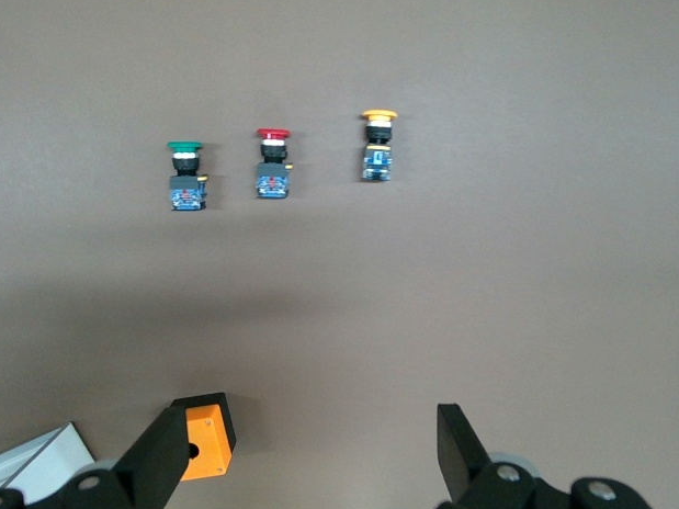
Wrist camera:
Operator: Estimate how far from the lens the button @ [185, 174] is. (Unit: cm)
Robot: approx. 48.5 cm
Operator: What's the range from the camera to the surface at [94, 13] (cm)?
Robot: approx. 47.3 cm
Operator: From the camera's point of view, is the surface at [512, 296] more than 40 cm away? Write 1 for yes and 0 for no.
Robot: 1
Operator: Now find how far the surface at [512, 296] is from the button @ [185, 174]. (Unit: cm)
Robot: approx. 42.7 cm
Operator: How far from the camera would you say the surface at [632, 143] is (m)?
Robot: approx. 0.508 m
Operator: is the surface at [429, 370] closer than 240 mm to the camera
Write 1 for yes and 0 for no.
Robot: 0
